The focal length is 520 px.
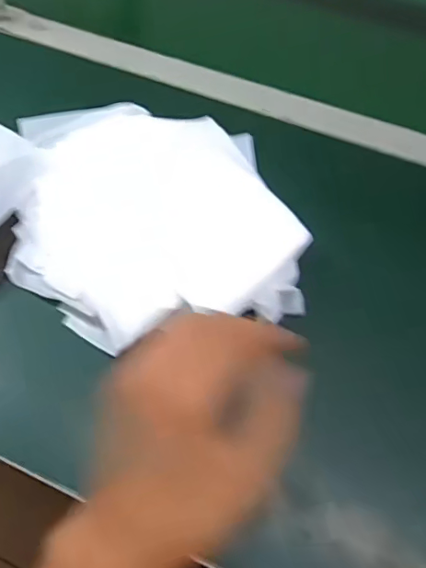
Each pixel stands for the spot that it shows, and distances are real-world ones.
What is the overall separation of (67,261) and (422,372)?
403mm

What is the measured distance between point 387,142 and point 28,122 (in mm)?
375

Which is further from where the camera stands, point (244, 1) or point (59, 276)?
point (244, 1)

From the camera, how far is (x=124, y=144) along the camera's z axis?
465mm

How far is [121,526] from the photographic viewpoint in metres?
0.244

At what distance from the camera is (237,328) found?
0.285 m

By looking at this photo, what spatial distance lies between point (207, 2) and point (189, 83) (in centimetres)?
60.3

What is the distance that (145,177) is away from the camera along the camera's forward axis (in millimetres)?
461

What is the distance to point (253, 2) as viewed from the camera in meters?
0.993

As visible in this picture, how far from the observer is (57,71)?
1.839 ft

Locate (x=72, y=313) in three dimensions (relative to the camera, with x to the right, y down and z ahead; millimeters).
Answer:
(-112, 23, 404)

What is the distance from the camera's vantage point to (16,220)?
16.68 inches

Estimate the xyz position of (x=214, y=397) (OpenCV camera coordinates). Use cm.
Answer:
(0.0, 5.3, 25.8)

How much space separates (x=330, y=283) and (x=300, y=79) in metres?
0.614

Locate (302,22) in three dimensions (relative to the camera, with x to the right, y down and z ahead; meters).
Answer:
(0.172, -0.509, 0.980)

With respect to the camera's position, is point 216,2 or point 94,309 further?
point 216,2

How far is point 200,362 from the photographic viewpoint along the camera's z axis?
26.3 cm

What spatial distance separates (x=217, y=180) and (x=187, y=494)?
0.939 feet

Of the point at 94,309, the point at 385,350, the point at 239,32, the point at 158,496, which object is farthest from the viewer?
the point at 239,32

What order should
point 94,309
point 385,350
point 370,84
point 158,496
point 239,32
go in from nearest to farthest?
point 158,496, point 94,309, point 385,350, point 370,84, point 239,32

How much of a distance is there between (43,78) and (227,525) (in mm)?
506

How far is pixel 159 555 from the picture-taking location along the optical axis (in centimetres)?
24.3

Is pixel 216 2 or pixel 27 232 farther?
pixel 216 2
